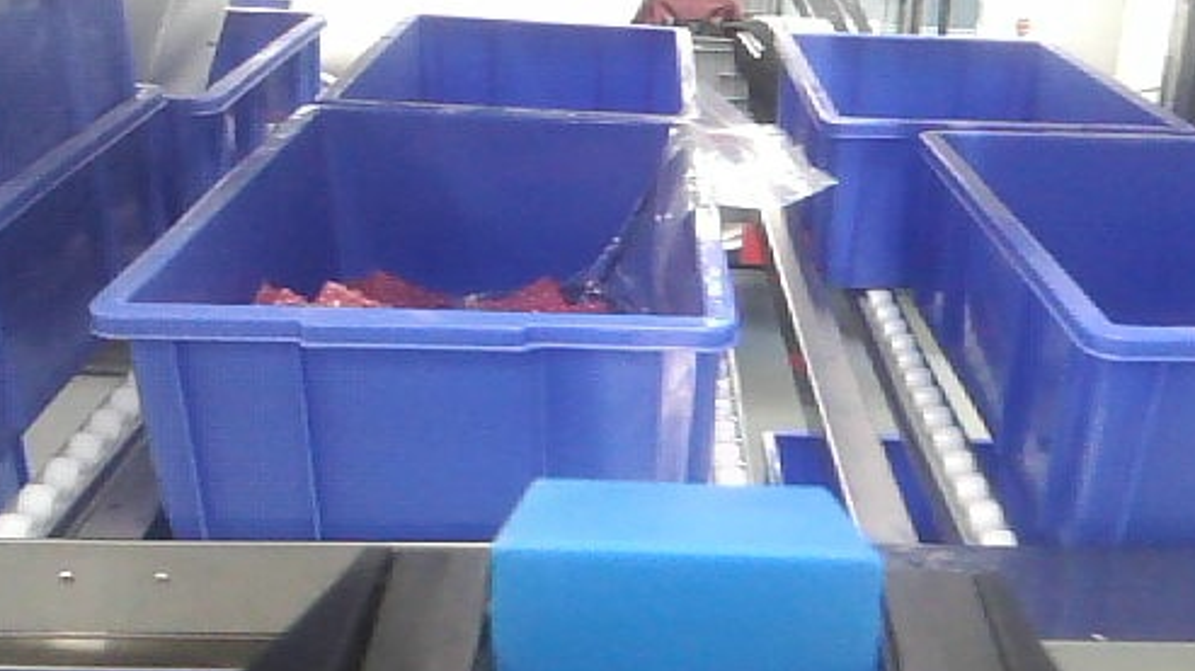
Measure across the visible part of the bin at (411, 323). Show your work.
Actual size ≈ 33.9 cm
Opposite edges: (95, 323), (733, 323)
Size in pixels = 733 − 95 = 638 px
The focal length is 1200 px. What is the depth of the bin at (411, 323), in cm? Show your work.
Depth = focal length × actual size ÷ size in pixels = 1200 × 33.9 ÷ 638 = 63.8 cm
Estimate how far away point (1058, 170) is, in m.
1.094
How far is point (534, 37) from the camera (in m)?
1.470
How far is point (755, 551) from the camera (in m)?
0.099
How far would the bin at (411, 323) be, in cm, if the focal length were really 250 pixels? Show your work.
Depth = focal length × actual size ÷ size in pixels = 250 × 33.9 ÷ 638 = 13.3 cm
